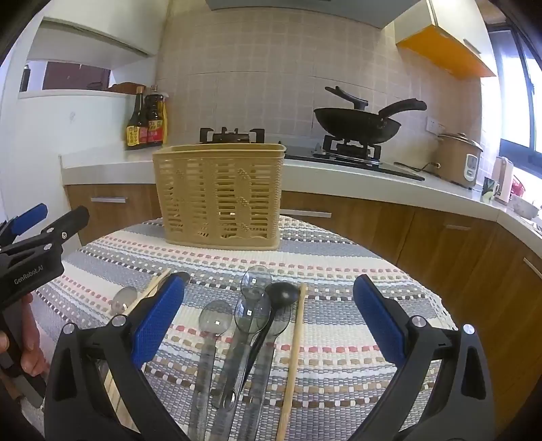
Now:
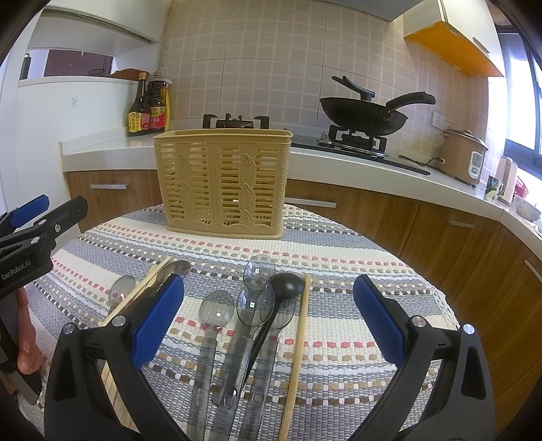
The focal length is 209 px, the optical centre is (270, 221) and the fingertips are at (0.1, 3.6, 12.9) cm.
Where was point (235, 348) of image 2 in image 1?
[234, 354]
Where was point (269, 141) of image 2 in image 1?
[263, 155]
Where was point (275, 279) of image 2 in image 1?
[271, 288]
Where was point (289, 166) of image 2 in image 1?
[282, 180]
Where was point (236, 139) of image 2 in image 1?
[231, 155]
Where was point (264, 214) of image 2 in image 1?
[260, 226]
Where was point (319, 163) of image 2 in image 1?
[313, 174]
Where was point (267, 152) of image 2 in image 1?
[261, 166]
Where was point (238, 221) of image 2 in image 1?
[235, 233]
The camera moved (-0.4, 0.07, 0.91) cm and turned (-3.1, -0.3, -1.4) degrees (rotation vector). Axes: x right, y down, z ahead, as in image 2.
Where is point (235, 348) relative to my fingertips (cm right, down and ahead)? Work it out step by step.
Same point in image 1: (234, 354)
Lens distortion: too large to triangulate
Depth: about 13.7 cm
Right of the camera: about -2.7 cm
Down from the camera: about 9.7 cm
From the fingertips = (right, down, depth) - fingertips = (-2.7, 9.7, 13.7) - (0.1, 3.6, 12.9) = (-2.8, 6.1, 0.8) cm
Would closing now pinch that exact spot? no
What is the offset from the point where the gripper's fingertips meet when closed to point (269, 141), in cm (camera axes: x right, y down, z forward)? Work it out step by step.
Same point in image 1: (263, 155)
Lens distortion: small
Without the rotation = (263, 155) rotated by (3.1, 0.3, 1.4) degrees = (266, 142)
Shift in x = 266 - 269 = -3 px, too small to triangulate
Depth: about 21.0 cm
Right of the camera: about -0.1 cm
Down from the camera: about -8.4 cm
From the fingertips = (right, down, depth) - fingertips = (-0.1, -8.4, 21.0) - (0.1, 3.6, 12.9) = (-0.2, -12.0, 8.1) cm
Would closing now pinch that exact spot? no
